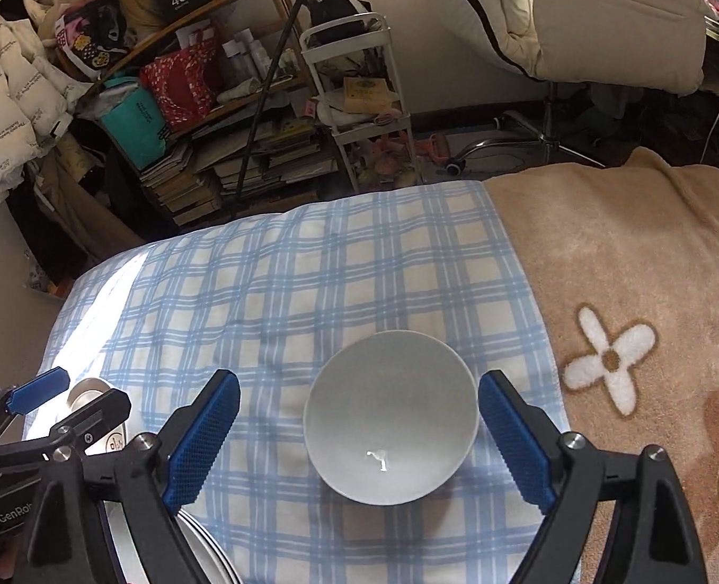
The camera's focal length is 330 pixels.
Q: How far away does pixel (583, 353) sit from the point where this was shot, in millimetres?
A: 209 millimetres
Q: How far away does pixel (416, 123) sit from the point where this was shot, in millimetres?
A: 1138 millimetres
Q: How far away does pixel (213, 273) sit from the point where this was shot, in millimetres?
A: 376 millimetres
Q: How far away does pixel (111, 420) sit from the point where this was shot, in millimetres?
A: 122 millimetres
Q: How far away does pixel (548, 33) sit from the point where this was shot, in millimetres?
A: 315 millimetres
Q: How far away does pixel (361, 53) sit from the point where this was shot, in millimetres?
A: 766 millimetres
